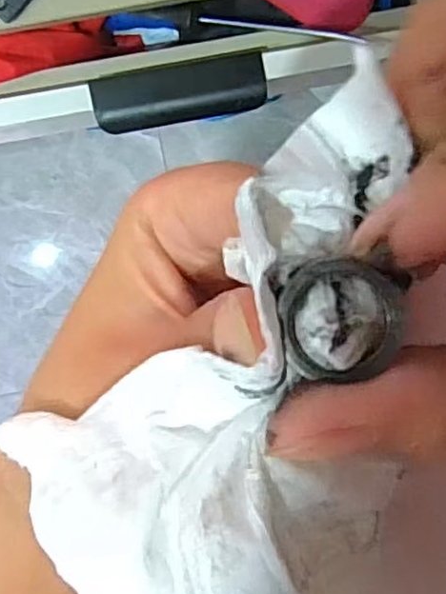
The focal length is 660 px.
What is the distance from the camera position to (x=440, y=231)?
0.087 m

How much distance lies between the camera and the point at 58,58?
47.1 cm

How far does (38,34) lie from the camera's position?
0.451m

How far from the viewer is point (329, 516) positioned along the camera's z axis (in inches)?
4.22

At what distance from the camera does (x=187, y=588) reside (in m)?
0.101

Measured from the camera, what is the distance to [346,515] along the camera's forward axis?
0.109 meters
